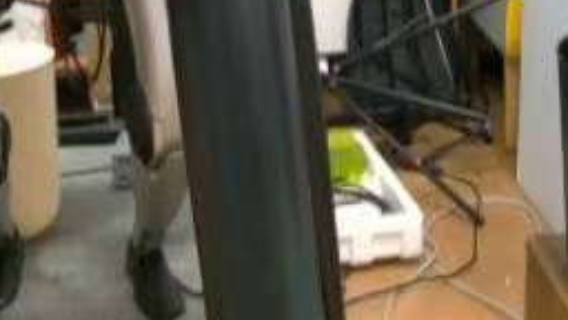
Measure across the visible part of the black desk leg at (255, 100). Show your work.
Actual size ≈ 4.6 cm
Endpoints: (183, 109), (297, 96)
Apparent size = sqrt((297 - 183)^2 + (109 - 96)^2) = 115 px
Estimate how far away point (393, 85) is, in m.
2.05
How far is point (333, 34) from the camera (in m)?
2.27
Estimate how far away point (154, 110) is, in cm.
101.4
